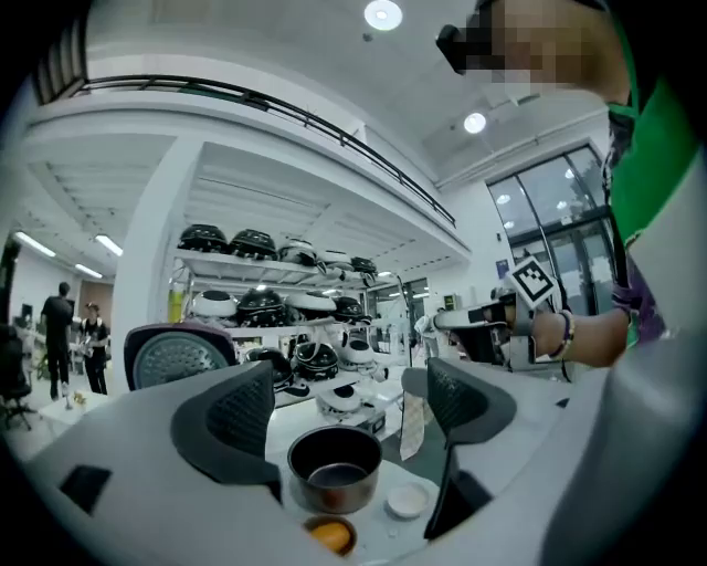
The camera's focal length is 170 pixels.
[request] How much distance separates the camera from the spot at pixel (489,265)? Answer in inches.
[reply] About 140.5 in.
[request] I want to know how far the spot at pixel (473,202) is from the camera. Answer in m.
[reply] I'd say 4.035 m.
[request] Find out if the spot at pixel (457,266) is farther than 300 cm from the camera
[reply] yes
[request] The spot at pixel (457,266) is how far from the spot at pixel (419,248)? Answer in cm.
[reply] Looks like 155.1 cm.
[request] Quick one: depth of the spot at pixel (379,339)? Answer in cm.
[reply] 600.9 cm.
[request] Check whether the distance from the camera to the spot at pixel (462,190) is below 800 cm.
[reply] yes
